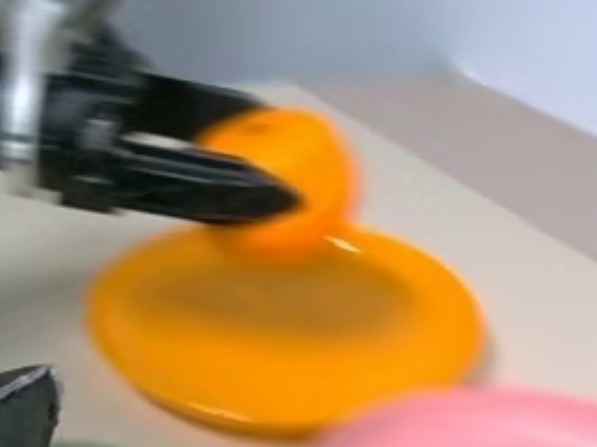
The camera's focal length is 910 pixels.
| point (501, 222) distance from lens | 635 millimeters |
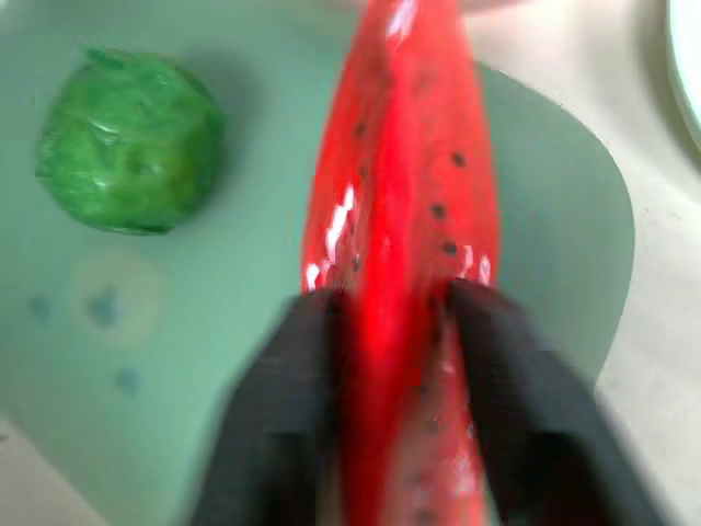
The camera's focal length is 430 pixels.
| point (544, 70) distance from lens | 150 millimeters |
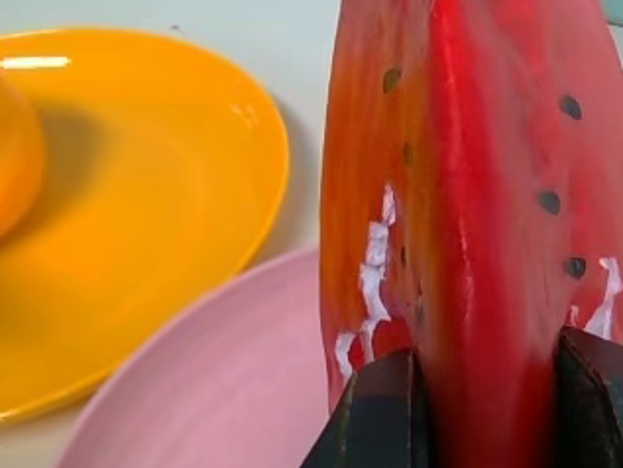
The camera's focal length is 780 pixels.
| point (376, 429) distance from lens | 68 millimeters |
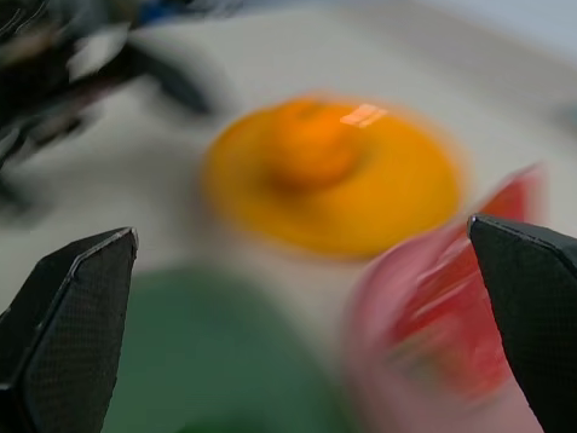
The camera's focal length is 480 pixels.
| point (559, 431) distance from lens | 76 millimeters |
